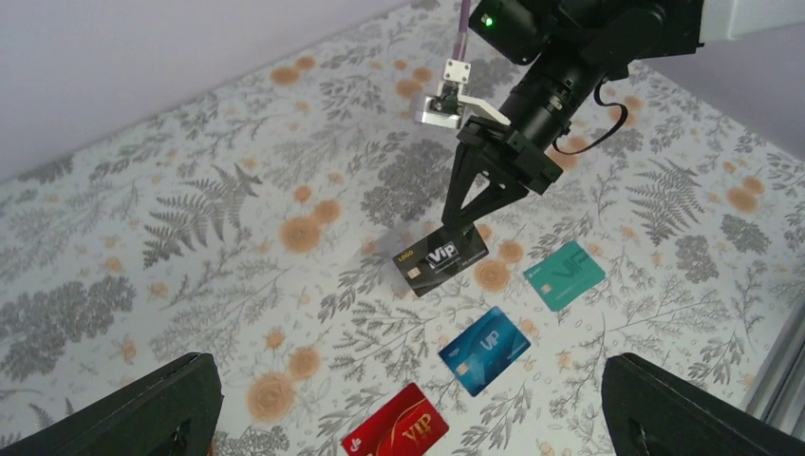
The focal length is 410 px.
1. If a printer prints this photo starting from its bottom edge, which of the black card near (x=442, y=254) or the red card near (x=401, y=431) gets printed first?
the red card
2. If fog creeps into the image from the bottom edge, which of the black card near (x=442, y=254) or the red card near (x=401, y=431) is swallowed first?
the red card
